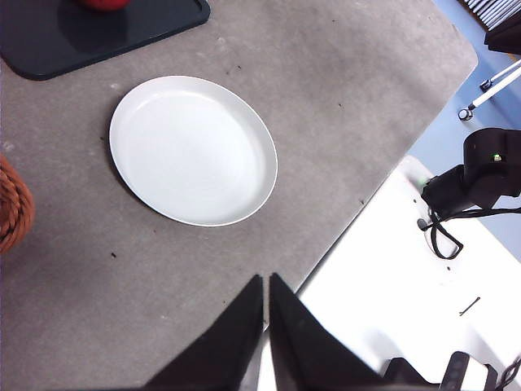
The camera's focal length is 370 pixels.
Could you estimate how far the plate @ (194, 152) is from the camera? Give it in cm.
42.0 cm

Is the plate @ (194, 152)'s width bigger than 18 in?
No

